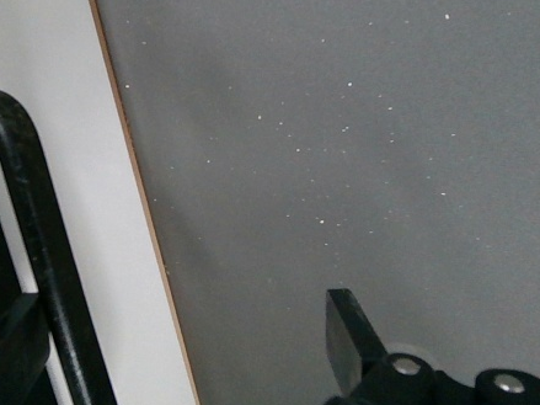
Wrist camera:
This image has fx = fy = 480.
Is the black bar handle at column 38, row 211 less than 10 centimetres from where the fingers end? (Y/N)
Y
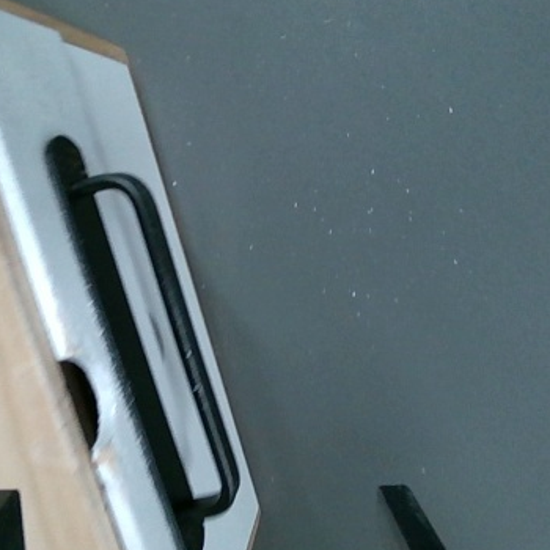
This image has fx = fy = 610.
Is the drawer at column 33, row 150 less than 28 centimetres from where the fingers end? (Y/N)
Y
